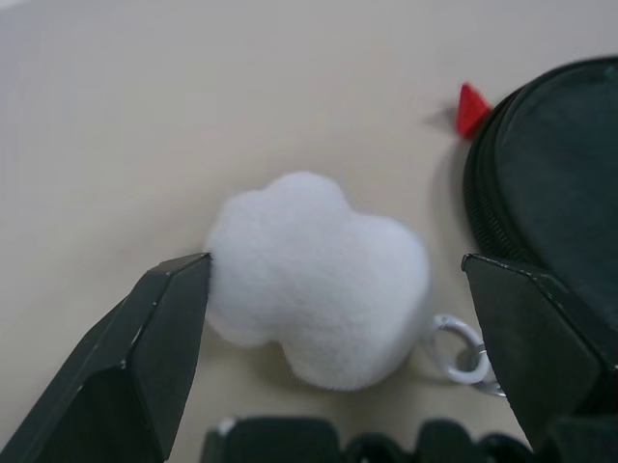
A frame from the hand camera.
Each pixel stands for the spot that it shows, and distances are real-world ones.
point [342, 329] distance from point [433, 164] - 10.4 centimetres
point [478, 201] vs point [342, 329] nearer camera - point [342, 329]
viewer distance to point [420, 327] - 10.5 centimetres
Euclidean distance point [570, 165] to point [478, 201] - 4.6 centimetres
